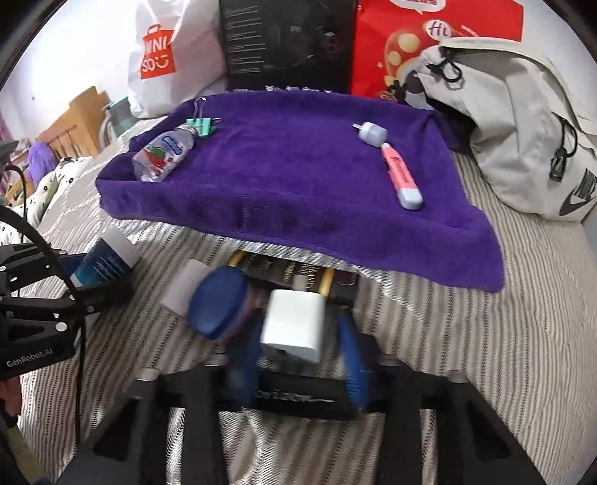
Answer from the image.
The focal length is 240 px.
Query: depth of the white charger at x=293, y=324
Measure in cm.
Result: around 9.7 cm
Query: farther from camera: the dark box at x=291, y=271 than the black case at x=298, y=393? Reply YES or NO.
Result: YES
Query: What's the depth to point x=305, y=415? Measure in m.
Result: around 0.084 m
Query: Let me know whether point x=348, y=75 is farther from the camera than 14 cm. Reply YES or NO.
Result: YES
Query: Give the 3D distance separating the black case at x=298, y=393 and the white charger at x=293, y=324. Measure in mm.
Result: around 33 mm
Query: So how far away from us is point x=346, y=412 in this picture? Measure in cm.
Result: around 8.3 cm
